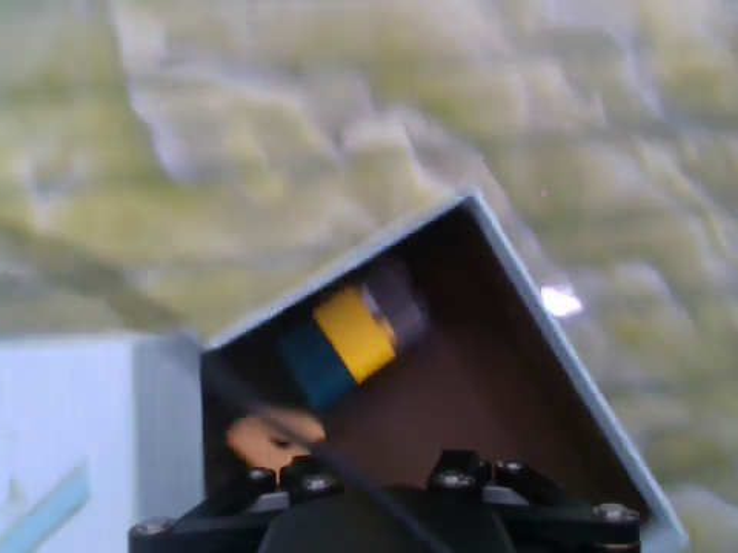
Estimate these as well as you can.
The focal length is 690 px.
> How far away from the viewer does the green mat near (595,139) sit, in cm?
31.4
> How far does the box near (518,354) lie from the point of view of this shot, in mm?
303
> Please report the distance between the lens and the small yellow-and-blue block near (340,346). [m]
0.270
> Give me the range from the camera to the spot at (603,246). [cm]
31.0
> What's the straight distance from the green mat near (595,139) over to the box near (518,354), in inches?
4.1
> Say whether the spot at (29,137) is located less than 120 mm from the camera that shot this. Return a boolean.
false
